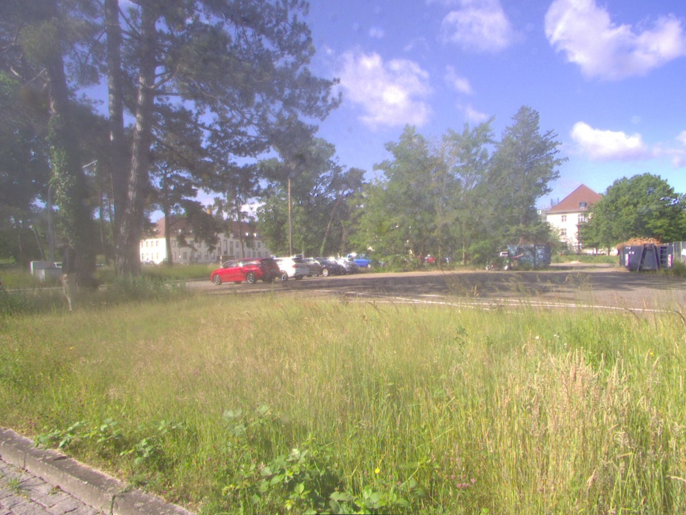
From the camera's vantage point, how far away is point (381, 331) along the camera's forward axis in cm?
580

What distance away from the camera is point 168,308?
31.1 feet

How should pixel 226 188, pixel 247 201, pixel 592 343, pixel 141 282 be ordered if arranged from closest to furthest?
1. pixel 592 343
2. pixel 141 282
3. pixel 247 201
4. pixel 226 188

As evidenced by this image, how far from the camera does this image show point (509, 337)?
192 inches

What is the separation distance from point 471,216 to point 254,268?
13802 millimetres

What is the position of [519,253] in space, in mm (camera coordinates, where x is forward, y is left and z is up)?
(29552, -12449, 286)

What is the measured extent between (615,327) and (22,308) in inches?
451

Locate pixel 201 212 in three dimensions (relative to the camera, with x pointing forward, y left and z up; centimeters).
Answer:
(4349, 1448, 445)

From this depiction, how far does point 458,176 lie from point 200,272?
861 inches

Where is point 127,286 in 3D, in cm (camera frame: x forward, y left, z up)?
(1062, 540, -70)

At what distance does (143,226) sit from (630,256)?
27.0 m

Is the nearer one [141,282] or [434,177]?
[141,282]

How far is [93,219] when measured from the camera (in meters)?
13.7

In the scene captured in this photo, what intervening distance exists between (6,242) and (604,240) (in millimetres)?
78299

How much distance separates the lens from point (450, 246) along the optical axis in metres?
30.3

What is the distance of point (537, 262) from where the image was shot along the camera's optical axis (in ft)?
94.9

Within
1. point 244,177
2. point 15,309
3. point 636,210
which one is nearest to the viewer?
point 15,309

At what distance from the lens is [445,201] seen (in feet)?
104

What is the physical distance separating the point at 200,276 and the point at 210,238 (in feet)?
28.9

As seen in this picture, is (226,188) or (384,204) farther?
(384,204)

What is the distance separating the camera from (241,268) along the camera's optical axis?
2396cm

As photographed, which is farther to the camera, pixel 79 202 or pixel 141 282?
pixel 79 202

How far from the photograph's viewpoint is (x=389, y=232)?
108 feet
